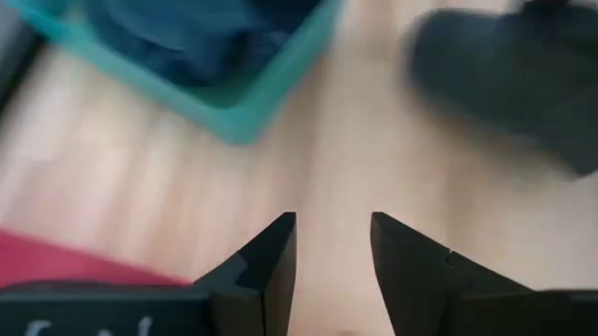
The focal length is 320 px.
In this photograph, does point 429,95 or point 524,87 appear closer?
point 524,87

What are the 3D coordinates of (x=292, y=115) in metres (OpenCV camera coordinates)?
(-0.006, -0.048, 0.291)

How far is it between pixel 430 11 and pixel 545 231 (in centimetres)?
24.5

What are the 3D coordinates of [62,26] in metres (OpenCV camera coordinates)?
(-0.184, -0.110, 0.253)

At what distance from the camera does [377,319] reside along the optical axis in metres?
0.22

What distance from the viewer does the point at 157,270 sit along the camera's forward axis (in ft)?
0.78

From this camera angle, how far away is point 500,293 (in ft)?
0.18

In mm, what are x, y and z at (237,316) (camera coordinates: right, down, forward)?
(-9, 21, 44)

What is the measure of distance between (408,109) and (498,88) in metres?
0.07

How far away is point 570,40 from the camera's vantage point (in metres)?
0.24

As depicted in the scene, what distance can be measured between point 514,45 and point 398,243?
0.877 ft

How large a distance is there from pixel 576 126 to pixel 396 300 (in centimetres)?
25.6

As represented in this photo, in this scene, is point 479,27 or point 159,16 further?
point 479,27

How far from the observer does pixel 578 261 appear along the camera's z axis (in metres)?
0.24

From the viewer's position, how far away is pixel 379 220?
0.320ft

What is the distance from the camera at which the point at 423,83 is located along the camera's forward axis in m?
0.30

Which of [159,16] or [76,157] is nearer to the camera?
[159,16]

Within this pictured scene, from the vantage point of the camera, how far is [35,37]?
12.32 inches

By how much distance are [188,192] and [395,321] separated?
0.21 meters

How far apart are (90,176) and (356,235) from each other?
22.5 cm

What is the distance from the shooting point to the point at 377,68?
311mm
